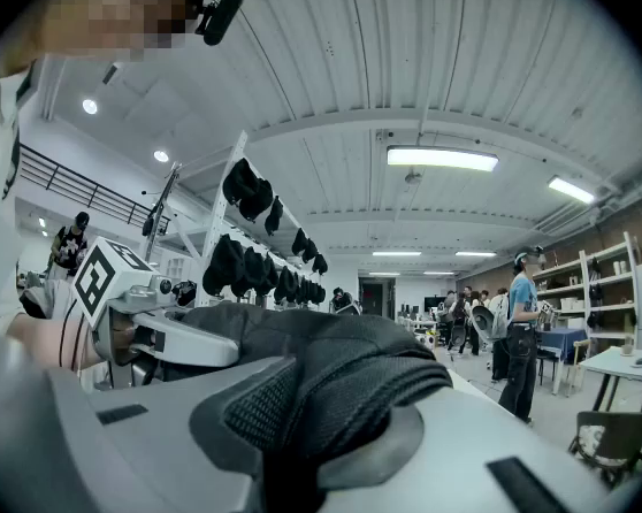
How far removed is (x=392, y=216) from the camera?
3.022 m

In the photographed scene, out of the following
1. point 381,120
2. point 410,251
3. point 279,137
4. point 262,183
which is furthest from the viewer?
point 410,251

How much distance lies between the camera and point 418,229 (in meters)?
3.588

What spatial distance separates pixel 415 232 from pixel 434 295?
2329 millimetres

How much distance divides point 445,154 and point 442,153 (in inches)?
1.49

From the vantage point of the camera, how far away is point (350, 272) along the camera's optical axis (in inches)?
189.19

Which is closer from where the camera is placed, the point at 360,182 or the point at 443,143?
the point at 443,143

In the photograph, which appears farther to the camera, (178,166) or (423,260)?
(423,260)

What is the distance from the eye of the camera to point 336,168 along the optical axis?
7.268ft

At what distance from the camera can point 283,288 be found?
3.807 feet

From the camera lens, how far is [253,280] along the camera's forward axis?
0.769 metres

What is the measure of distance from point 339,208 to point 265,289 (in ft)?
8.436

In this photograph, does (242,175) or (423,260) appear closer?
(242,175)

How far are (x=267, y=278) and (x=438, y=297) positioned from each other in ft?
18.049

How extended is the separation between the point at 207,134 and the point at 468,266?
6194 mm

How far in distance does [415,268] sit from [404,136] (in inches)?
151.47

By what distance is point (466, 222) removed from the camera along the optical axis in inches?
105.07

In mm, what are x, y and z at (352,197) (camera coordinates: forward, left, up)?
(2808, -524, 986)

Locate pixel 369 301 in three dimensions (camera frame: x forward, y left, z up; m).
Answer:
(5.007, -1.481, -1.356)

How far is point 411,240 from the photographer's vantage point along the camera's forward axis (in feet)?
13.779

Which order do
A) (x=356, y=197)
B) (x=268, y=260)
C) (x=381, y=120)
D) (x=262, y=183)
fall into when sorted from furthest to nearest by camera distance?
(x=356, y=197), (x=381, y=120), (x=268, y=260), (x=262, y=183)

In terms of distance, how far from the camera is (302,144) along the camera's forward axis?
6.039 ft

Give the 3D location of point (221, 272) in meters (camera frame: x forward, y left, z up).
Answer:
(0.586, 0.369, -0.053)
